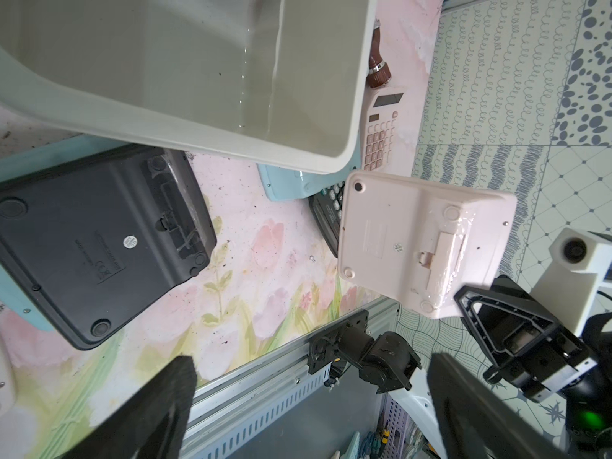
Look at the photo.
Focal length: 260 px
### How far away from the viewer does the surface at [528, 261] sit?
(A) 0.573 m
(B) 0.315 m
A

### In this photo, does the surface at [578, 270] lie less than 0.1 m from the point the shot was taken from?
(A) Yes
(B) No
B

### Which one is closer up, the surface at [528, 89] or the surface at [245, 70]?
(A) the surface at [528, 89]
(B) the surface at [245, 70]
B

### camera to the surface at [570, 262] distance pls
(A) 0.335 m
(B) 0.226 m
B

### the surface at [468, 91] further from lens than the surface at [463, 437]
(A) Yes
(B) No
A

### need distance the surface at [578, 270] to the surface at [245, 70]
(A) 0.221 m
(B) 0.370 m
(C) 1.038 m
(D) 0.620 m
B

